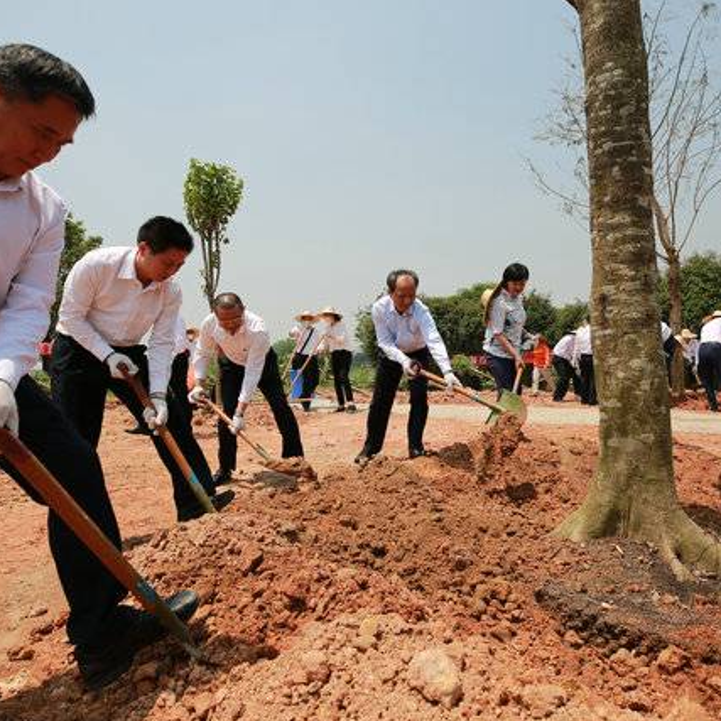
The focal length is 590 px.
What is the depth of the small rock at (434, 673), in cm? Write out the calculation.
Opposite edges: (436, 647), (436, 704)
Physical size ≈ 17.6 cm
Size in the image = 704 - 647 = 57 px
Depth = focal length · physical size / size in the image = 590 · 17.6 / 57 = 182.2 cm
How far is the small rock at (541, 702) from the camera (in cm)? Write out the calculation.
Opposite edges: (521, 699), (567, 699)
Physical size ≈ 13.8 cm
Size in the image = 567 - 521 = 46 px
Depth = focal length · physical size / size in the image = 590 · 13.8 / 46 = 177.0 cm
